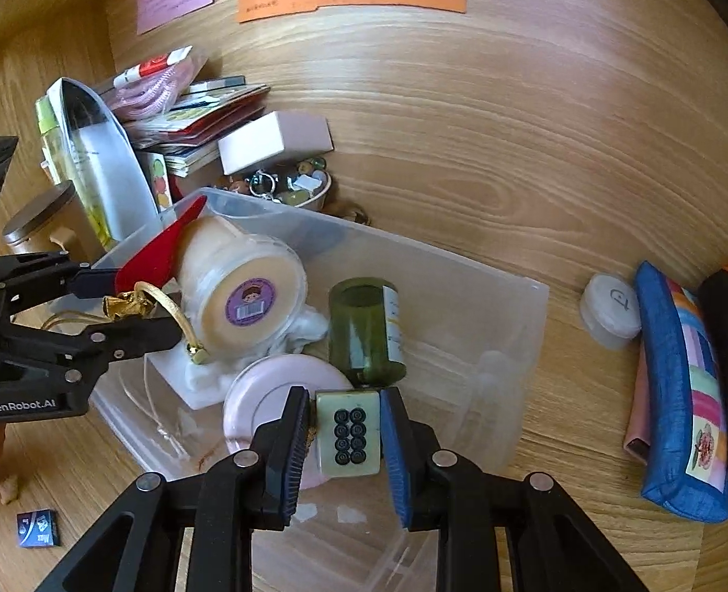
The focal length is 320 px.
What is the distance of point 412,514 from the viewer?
0.061 metres

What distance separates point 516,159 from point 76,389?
30.8cm

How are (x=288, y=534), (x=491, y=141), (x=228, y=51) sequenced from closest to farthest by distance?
(x=288, y=534)
(x=491, y=141)
(x=228, y=51)

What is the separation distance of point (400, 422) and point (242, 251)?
0.342 feet

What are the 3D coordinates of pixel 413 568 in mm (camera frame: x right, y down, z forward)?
(28, 133, 117)

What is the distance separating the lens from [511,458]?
15.8 centimetres

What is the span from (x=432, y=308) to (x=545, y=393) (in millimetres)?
102

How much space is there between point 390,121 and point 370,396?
0.750 feet

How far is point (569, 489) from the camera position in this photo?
140 millimetres

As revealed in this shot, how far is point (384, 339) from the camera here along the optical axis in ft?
0.537

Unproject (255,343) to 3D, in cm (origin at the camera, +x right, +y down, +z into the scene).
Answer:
(-5.9, 2.6, 16.8)

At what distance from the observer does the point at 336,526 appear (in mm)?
133

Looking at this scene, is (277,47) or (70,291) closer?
(70,291)

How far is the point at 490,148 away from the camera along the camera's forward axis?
0.227 m

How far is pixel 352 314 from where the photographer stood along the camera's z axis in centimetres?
17.0

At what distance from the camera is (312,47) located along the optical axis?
0.723 ft

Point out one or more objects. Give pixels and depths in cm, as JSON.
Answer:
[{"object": "glossy mahjong tile", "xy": [349, 434], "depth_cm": 11.0}]
